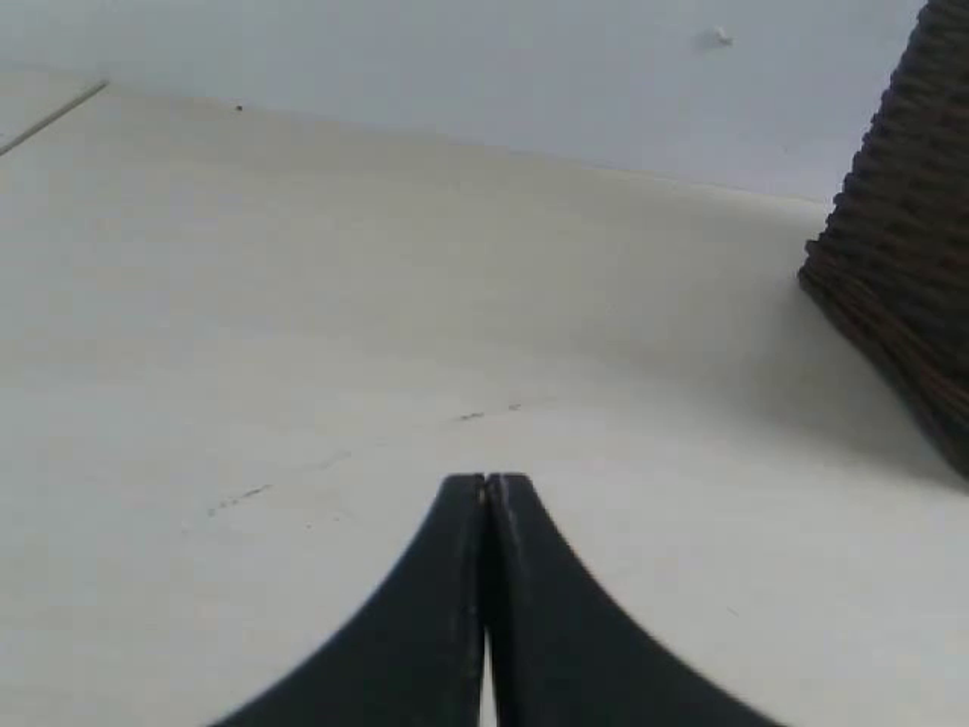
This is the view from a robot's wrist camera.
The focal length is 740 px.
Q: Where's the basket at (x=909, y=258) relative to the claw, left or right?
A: right
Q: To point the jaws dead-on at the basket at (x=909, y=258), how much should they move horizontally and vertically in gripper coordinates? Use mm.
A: right 257; down 47
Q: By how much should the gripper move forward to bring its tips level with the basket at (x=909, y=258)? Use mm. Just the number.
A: 341
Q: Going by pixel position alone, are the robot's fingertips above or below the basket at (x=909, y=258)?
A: below
